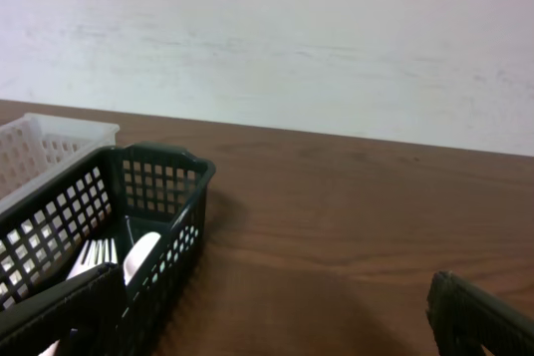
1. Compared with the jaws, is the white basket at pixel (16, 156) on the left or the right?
Left.
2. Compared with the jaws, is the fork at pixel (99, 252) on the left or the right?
Left.
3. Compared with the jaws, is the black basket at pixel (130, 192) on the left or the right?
Left.
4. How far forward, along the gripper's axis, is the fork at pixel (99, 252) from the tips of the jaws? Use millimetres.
174 mm.
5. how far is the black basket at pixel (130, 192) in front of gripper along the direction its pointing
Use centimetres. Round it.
24 cm.
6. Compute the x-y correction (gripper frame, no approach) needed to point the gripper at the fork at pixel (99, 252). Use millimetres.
Left: 167 mm, down: 122 mm.
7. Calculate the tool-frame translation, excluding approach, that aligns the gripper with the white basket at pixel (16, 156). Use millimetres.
Left: 293 mm, down: 60 mm.
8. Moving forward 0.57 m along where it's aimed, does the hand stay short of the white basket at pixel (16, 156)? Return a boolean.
False
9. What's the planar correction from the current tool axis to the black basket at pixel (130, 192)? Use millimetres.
Left: 158 mm, down: 92 mm.
